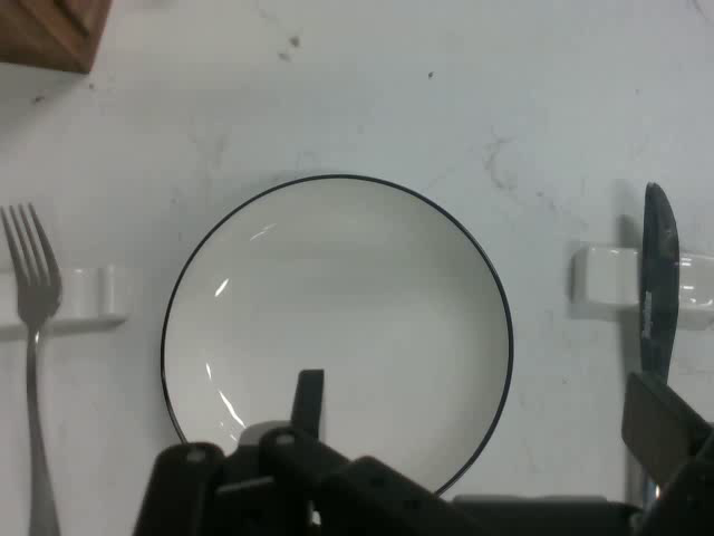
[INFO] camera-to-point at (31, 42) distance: 40.5 cm.
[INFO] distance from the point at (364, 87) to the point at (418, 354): 17.1 cm.
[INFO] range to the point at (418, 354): 38.3 cm.
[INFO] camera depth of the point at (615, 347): 38.0 cm.
